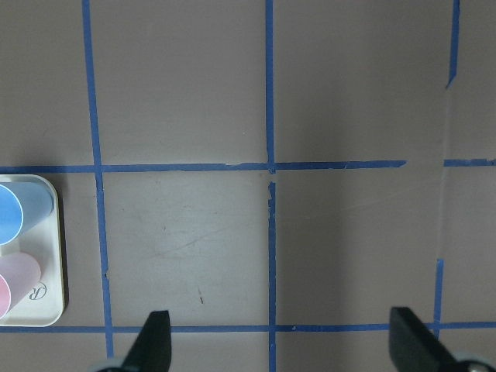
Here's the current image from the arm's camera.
For the next grasp on the cup @ x=26, y=201, shift left or shift right?

left

How much more forward travel do the fingers need to be level with the cup @ x=26, y=201? Use inches. No need to be exact.

11 inches

